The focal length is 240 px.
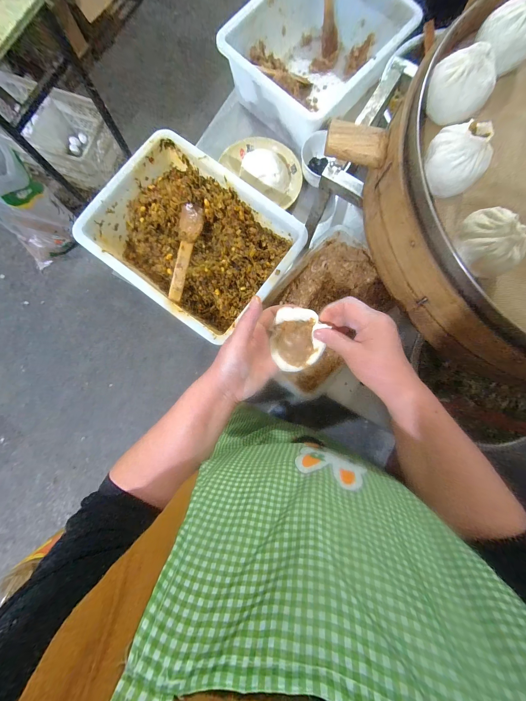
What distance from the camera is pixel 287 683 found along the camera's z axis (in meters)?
0.114

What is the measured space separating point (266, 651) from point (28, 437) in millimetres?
1721

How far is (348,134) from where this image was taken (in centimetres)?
29.7

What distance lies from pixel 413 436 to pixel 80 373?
1553mm

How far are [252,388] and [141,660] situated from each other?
0.750 feet

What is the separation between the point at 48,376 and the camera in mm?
1298

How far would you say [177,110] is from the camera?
1.408m

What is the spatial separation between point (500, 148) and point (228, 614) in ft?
1.767

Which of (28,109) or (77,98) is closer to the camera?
(28,109)

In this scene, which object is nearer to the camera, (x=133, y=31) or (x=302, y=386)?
(x=302, y=386)

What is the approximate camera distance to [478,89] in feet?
0.857

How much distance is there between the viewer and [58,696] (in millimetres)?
112

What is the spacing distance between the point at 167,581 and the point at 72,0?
7.802 ft

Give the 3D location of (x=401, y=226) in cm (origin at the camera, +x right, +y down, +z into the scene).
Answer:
(16.1, -14.4, 27.9)

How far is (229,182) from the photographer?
0.464 metres

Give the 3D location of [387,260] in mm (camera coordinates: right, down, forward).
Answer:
(165, -120, 320)

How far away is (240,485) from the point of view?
0.247m

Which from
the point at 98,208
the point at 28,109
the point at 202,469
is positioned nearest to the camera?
the point at 202,469

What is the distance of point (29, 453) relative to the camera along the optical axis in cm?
126.9

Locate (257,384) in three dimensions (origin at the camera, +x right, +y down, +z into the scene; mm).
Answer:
(-8, 46, 324)

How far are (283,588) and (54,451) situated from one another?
1620 millimetres

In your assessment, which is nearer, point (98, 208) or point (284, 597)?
point (284, 597)

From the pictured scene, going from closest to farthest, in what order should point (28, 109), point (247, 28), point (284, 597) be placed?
1. point (284, 597)
2. point (247, 28)
3. point (28, 109)
